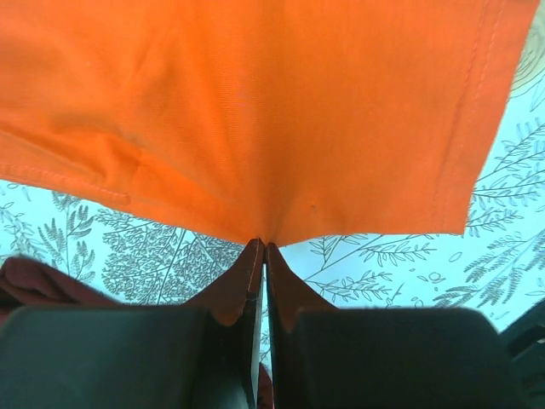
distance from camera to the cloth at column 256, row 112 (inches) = 6.0
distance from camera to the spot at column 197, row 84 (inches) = 6.0
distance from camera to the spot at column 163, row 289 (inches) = 8.7
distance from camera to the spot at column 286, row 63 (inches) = 5.7
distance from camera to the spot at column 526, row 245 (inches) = 7.0
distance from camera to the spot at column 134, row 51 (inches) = 5.9
